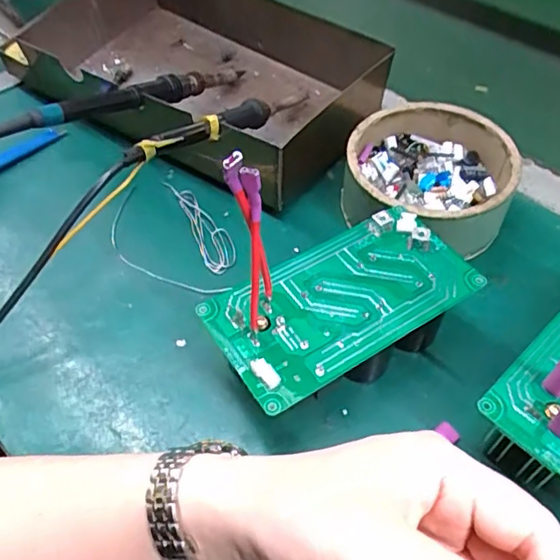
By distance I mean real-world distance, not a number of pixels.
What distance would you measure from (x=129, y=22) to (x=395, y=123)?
293mm

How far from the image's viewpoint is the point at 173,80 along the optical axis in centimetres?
46.3

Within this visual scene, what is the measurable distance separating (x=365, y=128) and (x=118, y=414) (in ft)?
0.882

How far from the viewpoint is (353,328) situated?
1.018 ft

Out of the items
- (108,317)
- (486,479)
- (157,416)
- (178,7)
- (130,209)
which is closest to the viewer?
(486,479)

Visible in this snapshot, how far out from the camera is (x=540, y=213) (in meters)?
0.428

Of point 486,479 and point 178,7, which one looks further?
point 178,7

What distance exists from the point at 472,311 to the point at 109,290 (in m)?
0.252

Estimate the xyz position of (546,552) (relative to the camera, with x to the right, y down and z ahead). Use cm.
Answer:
(8.5, 8.6, 17.7)

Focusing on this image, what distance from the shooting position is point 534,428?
0.274 m

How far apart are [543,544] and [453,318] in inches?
8.28

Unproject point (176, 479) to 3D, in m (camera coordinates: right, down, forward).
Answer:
(-0.041, 0.079, 0.221)

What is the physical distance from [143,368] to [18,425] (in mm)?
78

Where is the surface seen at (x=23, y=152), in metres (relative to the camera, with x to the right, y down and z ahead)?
(-0.221, -0.110, 0.480)

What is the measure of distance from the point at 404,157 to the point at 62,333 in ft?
0.919

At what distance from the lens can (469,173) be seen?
0.410 metres

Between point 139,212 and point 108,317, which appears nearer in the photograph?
point 108,317

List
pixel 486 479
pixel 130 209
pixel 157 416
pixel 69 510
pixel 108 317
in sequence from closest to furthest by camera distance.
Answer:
pixel 486 479, pixel 69 510, pixel 157 416, pixel 108 317, pixel 130 209

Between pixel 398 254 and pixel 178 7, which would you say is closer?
pixel 398 254

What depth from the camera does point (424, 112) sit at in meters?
0.432

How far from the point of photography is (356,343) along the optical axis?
302 mm

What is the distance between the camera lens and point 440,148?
0.431m

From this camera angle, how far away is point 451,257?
1.118 ft
